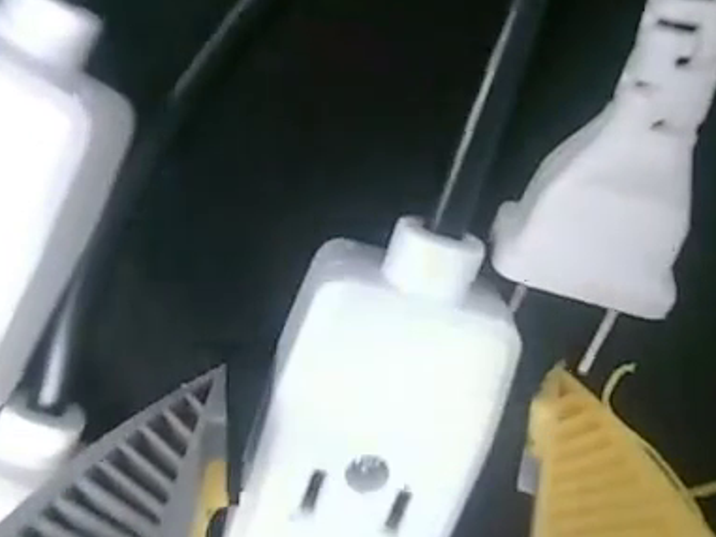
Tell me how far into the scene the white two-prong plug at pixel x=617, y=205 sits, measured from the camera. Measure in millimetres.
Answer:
about 99 mm
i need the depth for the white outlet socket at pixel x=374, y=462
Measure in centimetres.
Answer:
about 10.7 cm
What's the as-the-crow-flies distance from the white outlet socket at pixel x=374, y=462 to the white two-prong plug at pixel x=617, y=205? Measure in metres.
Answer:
about 0.043 m
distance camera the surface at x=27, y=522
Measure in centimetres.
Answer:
about 9.0 cm
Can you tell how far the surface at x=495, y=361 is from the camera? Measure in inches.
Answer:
about 4.0 in
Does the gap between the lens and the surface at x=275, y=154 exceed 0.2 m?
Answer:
no
